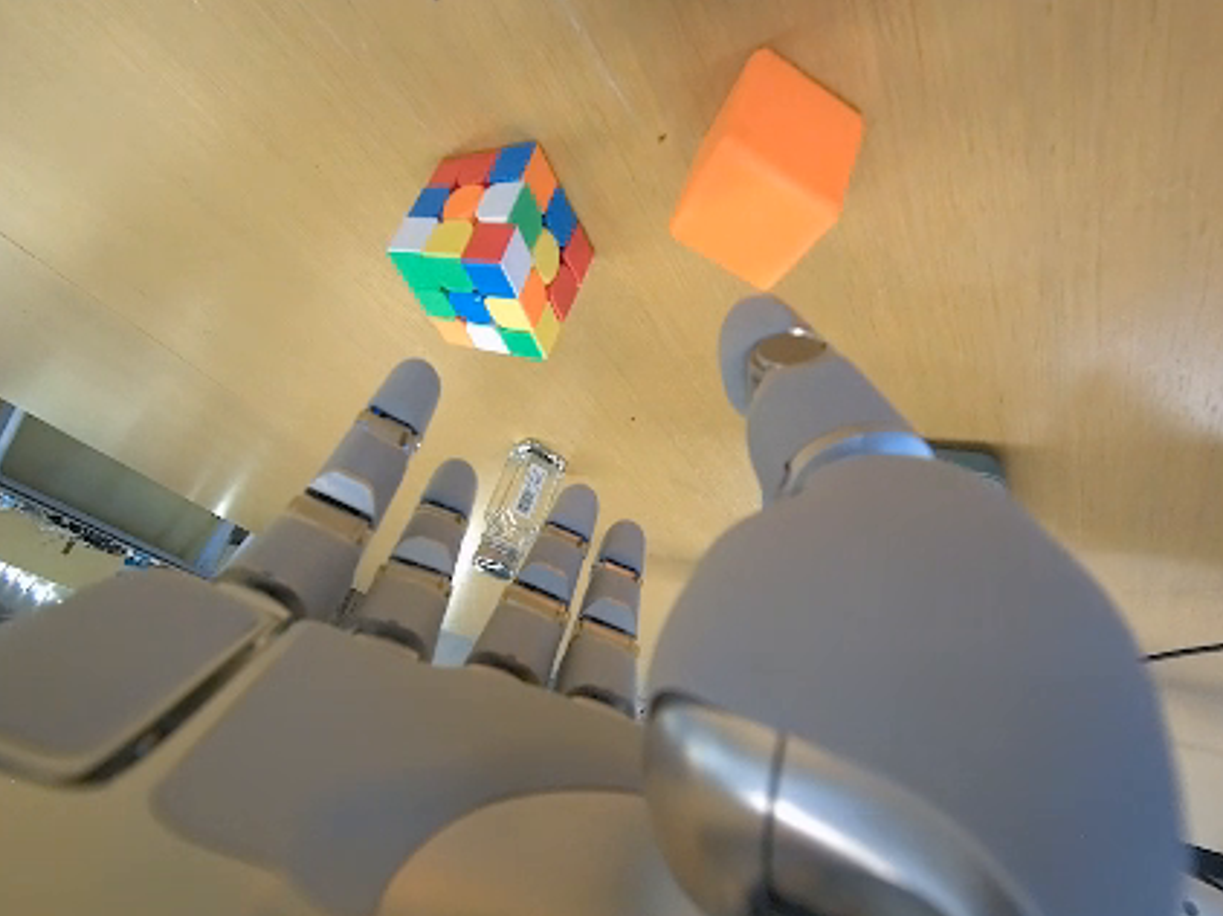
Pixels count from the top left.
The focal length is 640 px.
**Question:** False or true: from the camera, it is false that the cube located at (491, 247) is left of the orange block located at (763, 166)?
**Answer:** false

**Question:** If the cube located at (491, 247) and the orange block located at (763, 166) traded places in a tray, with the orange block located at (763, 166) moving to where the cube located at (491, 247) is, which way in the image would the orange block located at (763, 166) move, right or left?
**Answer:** left

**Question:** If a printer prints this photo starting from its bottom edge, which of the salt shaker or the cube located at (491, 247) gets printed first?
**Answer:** the salt shaker

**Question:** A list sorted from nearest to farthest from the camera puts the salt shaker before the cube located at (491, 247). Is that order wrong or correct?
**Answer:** wrong

